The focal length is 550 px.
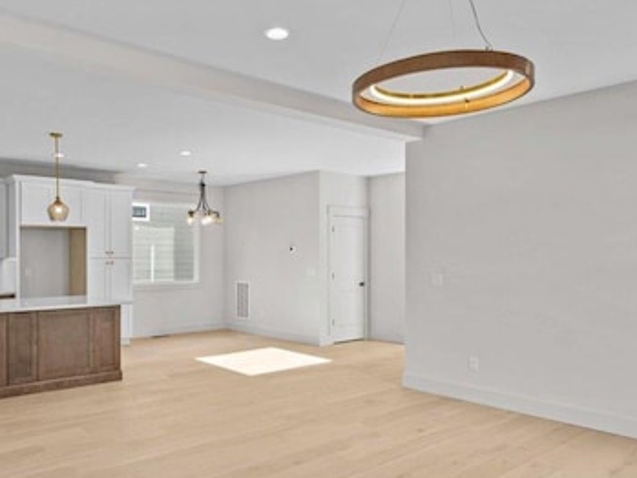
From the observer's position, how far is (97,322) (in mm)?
5809

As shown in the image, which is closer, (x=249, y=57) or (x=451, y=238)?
(x=249, y=57)

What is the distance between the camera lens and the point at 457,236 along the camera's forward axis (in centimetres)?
575

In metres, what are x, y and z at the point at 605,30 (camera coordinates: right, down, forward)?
(1.70, -1.25, 3.63)

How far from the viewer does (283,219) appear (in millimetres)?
9320

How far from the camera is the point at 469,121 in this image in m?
5.64

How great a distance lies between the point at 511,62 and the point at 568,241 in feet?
9.56

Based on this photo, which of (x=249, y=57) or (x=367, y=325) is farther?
(x=367, y=325)

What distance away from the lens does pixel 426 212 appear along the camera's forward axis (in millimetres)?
5986

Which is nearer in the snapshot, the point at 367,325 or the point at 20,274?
the point at 20,274

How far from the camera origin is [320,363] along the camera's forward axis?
7.20m

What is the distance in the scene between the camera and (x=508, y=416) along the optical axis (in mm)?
5070

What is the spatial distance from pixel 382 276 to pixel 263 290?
205 cm

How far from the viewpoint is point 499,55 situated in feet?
8.13

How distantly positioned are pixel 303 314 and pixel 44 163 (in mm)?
4620

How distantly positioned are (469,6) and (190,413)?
379 centimetres

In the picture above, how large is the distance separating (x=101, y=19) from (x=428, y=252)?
401 cm

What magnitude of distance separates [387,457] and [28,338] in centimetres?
374

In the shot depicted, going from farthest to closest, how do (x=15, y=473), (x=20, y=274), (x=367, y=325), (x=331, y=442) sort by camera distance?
(x=367, y=325) > (x=20, y=274) > (x=331, y=442) > (x=15, y=473)

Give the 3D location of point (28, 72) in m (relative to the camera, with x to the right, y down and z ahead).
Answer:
(-2.16, -1.24, 3.88)

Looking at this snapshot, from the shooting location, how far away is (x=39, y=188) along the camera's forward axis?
731 cm

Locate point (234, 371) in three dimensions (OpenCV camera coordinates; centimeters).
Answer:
(-104, 162, 658)

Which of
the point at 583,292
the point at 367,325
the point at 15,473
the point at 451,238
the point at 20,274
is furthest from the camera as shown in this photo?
the point at 367,325
